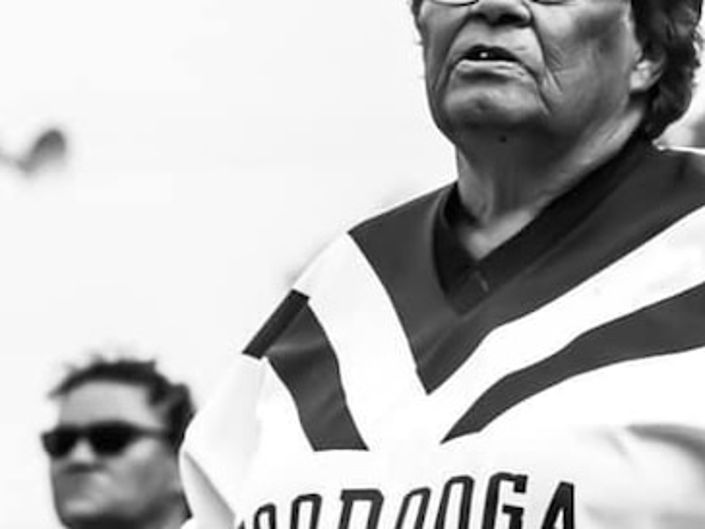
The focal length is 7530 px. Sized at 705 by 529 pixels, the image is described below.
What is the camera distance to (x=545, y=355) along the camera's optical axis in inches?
308

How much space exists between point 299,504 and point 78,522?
6.29 m

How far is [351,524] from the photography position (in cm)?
786

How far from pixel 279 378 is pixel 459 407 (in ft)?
2.38

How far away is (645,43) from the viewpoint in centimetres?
831

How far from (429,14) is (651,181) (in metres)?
0.31

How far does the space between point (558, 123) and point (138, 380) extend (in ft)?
22.2

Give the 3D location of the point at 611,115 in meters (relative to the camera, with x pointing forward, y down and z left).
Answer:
(8.26, -0.16, -0.28)

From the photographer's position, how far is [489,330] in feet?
26.1

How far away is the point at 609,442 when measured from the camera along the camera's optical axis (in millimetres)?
7620

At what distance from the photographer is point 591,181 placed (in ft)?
26.9

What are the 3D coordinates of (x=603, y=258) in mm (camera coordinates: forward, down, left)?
(8011, -6, -267)

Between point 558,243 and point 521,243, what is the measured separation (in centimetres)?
6

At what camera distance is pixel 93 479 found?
14313mm

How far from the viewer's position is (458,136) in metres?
8.21

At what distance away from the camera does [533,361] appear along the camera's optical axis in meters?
7.82

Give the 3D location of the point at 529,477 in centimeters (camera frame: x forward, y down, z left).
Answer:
(761, 22, -18)

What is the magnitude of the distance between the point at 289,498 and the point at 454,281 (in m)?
0.37
